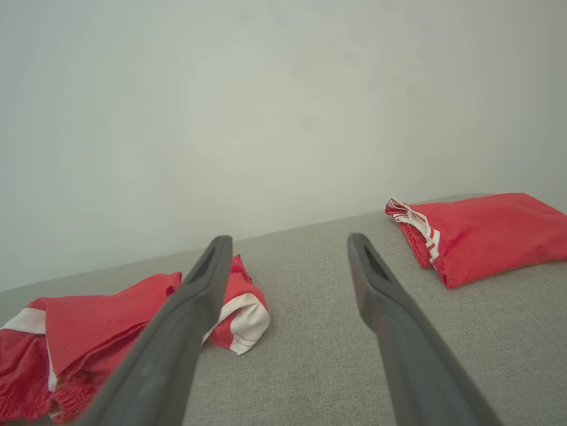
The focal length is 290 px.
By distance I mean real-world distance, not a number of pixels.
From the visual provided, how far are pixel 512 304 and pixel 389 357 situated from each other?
250 millimetres

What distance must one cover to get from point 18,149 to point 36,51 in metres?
0.20

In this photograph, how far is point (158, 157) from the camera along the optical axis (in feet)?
2.01

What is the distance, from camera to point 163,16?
53.5 centimetres

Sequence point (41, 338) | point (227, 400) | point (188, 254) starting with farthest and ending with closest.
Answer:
point (188, 254) → point (41, 338) → point (227, 400)

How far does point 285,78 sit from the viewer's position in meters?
0.56

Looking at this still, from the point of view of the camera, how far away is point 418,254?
31.7 cm

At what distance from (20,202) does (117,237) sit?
0.22 metres

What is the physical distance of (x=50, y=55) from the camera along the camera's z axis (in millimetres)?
561

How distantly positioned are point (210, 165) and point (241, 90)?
0.16 metres

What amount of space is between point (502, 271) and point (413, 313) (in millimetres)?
280

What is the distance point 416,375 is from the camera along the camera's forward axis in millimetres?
59

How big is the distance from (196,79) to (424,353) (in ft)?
2.00

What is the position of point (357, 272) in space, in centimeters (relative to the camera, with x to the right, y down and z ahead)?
(2.5, 1.9, 9.2)

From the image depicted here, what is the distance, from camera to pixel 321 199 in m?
0.63

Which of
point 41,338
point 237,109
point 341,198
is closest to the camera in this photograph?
point 41,338

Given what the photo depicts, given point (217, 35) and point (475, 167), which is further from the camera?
point (475, 167)

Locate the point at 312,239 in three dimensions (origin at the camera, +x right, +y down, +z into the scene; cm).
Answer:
(4.5, 3.9, 43.0)

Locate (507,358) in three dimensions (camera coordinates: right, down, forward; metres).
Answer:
(0.170, 0.111, 0.196)

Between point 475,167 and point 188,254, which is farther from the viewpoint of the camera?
point 475,167

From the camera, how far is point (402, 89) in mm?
552

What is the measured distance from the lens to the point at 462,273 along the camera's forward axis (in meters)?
0.27

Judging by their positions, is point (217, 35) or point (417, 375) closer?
point (417, 375)
